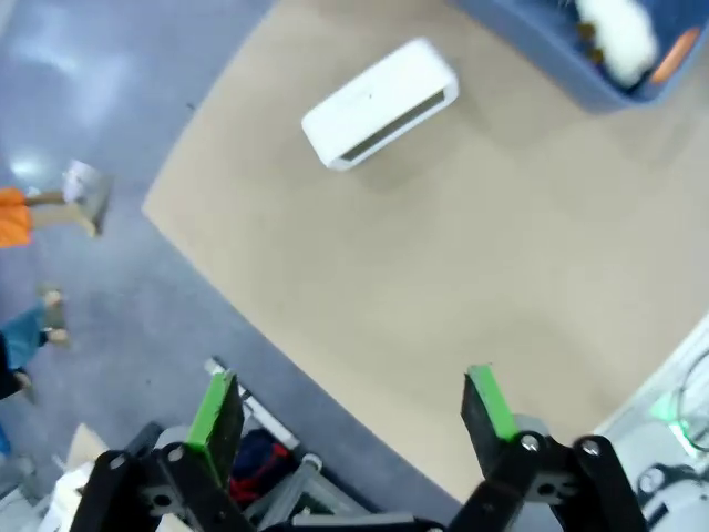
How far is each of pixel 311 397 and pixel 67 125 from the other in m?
1.72

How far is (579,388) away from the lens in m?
0.38

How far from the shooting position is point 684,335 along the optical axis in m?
0.34

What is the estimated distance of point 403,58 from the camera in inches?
11.64

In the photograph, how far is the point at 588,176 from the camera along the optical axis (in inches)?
13.38

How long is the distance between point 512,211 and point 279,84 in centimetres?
27.4

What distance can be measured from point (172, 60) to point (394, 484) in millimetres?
1930

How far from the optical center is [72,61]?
4.705 ft

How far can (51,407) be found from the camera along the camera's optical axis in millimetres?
2009

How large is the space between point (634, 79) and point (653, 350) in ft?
0.94

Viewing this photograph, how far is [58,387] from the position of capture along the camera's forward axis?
192.2cm

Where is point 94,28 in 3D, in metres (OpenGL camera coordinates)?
(-1.239, 1.164, -1.370)

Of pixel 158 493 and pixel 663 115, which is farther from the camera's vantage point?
pixel 663 115

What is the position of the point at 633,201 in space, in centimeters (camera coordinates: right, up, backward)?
(28.1, 7.1, -33.2)

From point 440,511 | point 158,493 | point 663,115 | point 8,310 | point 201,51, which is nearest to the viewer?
point 158,493

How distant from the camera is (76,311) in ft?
5.66

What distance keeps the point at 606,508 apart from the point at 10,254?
279.1 centimetres

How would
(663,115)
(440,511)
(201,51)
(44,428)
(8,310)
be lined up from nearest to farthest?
(663,115) < (201,51) < (440,511) < (8,310) < (44,428)

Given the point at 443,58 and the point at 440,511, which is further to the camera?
the point at 440,511

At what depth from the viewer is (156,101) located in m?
1.37

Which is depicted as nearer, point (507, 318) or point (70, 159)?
point (507, 318)

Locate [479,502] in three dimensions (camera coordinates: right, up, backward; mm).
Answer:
(26, -48, -72)

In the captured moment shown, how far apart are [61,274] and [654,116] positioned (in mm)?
2310
